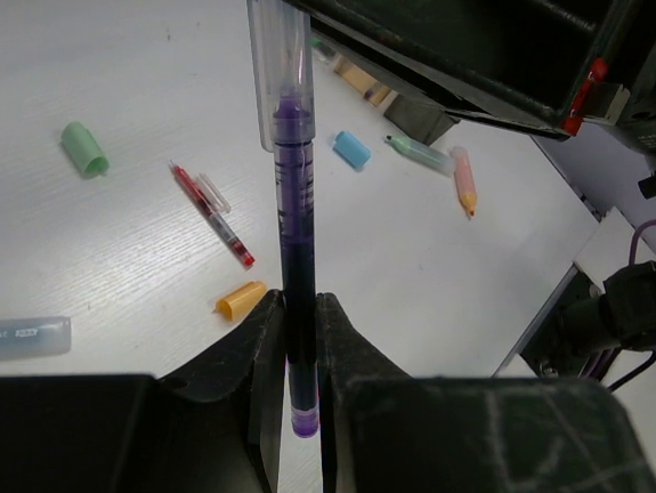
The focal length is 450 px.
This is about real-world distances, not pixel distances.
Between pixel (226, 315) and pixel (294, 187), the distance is 11.1 inches.
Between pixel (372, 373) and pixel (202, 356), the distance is 1.4 inches.
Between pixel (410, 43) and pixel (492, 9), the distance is 0.9 inches.
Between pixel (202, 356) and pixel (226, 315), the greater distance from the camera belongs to pixel (226, 315).
